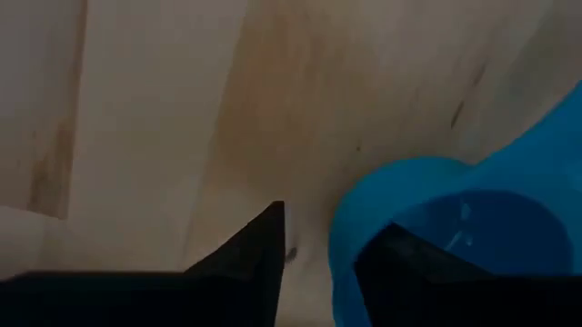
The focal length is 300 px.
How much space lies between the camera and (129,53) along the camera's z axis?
99 millimetres

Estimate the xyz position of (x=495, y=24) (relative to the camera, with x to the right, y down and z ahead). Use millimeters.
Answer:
(70, -49, 101)

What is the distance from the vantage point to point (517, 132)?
0.116 meters

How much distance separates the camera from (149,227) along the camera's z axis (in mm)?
123

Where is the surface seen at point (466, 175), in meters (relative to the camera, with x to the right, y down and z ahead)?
(0.048, 0.003, 0.081)

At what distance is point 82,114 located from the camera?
0.105m

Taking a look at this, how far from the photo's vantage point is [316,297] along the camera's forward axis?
141mm

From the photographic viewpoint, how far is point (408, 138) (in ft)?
0.375

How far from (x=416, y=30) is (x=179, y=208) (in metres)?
0.112

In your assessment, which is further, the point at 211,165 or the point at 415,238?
the point at 211,165

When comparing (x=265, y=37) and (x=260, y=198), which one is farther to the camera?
(x=260, y=198)

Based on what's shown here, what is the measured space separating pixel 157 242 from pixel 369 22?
12.0 cm

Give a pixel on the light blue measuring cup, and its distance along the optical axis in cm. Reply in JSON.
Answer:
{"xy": [473, 237], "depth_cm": 10.9}

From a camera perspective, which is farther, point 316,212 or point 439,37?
point 316,212

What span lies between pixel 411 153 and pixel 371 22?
5.2 cm

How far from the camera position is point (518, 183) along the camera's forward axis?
7.8cm

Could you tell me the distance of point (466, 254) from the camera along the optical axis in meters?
0.113

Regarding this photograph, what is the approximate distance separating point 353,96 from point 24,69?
11.4cm
